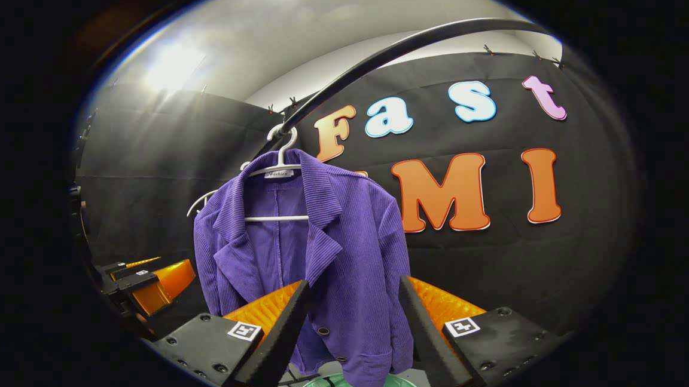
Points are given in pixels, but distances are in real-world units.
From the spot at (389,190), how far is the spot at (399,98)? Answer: Around 518 mm.
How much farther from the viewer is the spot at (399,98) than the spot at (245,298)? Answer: Approximately 532 mm.
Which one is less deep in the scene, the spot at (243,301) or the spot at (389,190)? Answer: The spot at (243,301) is nearer.
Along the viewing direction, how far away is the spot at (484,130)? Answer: Looks like 562 mm.
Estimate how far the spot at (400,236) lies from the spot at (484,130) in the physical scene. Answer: Straight line: 643 mm.
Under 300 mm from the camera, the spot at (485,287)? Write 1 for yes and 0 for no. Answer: 0
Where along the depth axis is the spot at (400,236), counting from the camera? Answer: 290 mm.
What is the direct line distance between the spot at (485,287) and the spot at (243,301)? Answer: Somewhere around 833 mm.
